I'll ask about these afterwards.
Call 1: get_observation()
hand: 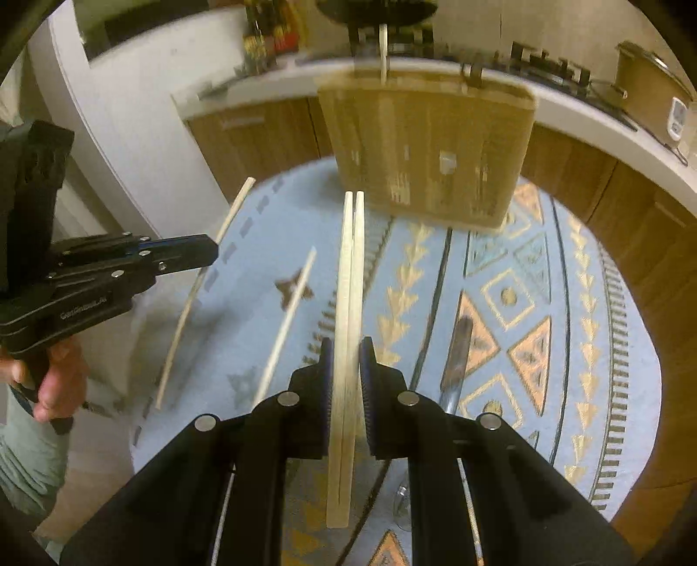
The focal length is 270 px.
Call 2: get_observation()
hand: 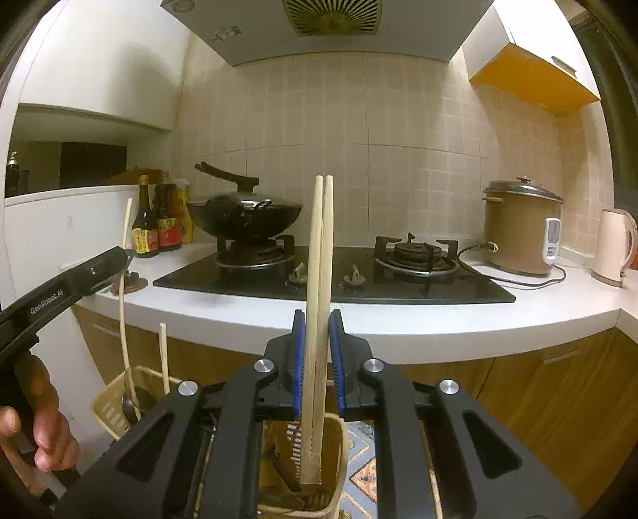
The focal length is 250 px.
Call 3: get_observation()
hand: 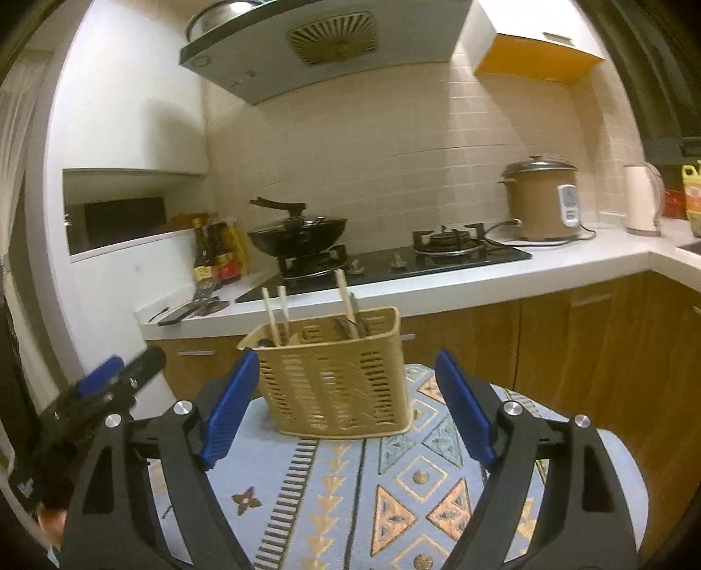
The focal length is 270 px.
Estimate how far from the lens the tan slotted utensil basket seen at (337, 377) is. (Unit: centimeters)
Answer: about 27.2cm
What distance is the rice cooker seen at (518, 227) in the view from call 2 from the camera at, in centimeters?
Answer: about 46.7cm
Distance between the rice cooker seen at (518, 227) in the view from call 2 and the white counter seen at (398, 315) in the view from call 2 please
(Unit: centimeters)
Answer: about 44.8cm
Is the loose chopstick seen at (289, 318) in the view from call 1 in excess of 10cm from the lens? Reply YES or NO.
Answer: YES
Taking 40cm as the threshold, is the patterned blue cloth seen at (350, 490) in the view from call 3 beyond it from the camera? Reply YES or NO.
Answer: NO
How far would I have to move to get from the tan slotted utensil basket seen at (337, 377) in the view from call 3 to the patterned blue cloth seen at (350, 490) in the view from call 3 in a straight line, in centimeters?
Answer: about 12.9cm
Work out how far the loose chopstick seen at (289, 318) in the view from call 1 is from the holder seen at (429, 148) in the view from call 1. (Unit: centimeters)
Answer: about 18.8cm
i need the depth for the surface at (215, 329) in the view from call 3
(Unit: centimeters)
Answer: about 56.6cm
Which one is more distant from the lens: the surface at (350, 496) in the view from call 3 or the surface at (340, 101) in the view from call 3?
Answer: the surface at (340, 101) in the view from call 3
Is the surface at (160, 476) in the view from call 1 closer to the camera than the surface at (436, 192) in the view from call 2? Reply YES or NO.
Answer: YES
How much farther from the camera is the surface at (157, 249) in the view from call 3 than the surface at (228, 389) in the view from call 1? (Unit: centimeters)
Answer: 53.8cm
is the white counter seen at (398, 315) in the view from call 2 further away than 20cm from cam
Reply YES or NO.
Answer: YES
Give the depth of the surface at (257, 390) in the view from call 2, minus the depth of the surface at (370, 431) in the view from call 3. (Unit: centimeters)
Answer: -22.5cm
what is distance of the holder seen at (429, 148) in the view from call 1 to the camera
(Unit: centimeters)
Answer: about 19.3cm
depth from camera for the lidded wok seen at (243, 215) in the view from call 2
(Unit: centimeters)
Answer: about 47.6cm
